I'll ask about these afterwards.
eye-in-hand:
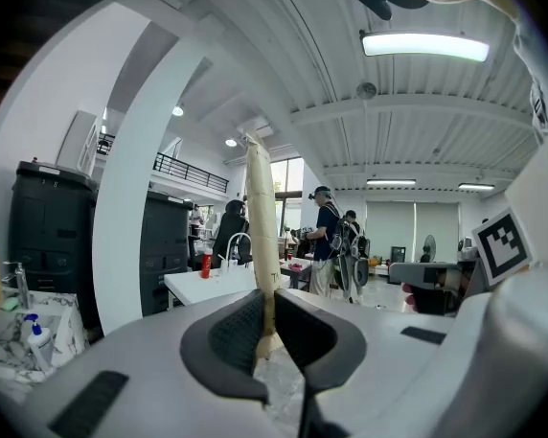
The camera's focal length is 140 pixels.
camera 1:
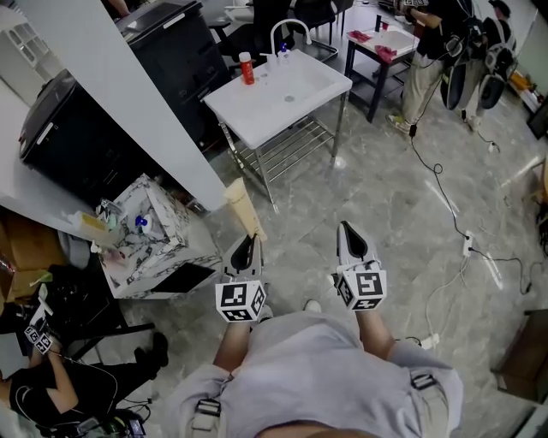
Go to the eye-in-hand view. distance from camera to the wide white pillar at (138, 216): 0.49 m
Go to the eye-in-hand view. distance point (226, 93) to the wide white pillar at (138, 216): 5.15 m
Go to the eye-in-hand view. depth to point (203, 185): 5.77 m
